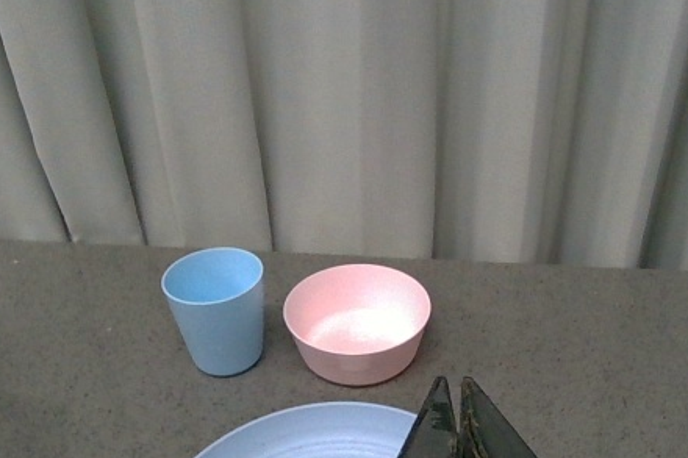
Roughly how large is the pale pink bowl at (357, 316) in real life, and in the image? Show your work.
Physical size: about 11.2 cm
Edges: (286, 325), (426, 325)
Apparent size = 426 - 286 = 140 px
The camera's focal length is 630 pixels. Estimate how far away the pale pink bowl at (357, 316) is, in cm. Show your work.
Depth = focal length * physical size / apparent size = 630 * 11.2 / 140 = 50.4 cm
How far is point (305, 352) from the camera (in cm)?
48.3
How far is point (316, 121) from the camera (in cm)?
58.4
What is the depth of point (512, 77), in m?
0.553
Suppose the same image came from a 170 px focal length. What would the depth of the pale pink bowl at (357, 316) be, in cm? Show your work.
Depth = focal length * physical size / apparent size = 170 * 11.2 / 140 = 13.6 cm
